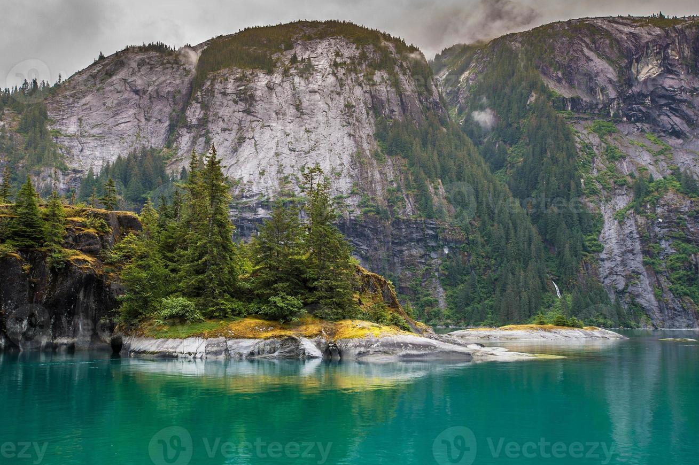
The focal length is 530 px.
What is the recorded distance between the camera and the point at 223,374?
39.4 metres

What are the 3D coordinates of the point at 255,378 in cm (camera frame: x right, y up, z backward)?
(-655, -1021, -3709)

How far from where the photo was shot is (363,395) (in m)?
30.6

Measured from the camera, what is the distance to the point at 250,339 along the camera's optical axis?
5192 cm

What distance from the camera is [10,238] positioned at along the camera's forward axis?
6052 centimetres

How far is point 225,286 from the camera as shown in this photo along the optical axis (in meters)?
57.7

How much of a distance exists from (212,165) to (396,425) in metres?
45.8

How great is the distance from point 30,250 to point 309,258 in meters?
32.1

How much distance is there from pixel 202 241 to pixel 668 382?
44.0 m

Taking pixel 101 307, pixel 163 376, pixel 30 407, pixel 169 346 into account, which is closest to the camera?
pixel 30 407

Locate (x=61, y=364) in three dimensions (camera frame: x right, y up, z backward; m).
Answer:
(-24.22, -11.13, -44.70)

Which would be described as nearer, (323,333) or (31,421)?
(31,421)

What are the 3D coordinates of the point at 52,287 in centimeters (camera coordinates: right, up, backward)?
(-3401, -633, -6055)

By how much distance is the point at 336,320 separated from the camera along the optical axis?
5751 cm

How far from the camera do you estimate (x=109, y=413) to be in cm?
2490

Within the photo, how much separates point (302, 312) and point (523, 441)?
37138 mm

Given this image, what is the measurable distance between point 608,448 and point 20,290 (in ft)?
197

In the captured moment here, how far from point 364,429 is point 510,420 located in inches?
286

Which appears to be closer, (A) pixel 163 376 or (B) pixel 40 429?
(B) pixel 40 429

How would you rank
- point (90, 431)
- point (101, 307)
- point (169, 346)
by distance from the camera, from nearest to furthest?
1. point (90, 431)
2. point (169, 346)
3. point (101, 307)

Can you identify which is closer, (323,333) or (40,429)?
(40,429)

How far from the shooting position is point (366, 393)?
102 feet

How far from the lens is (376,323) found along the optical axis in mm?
60050
